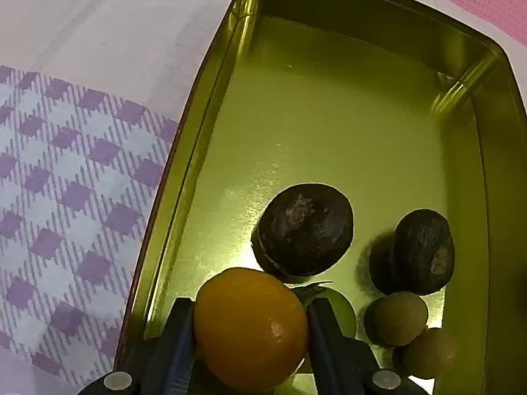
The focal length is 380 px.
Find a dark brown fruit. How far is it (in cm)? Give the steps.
Location: (304, 232)
Endpoints: (255, 230), (352, 230)
Apparent size = 352 - 255 = 97 px
Actual size ≈ 4.1 cm
Depth = focal length · actual size / apparent size = 380 · 4.1 / 97 = 16.1 cm
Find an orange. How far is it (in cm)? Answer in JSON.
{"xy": [249, 320], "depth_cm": 10.7}
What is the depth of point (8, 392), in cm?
12.9
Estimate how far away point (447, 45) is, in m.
0.209
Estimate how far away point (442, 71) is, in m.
0.230
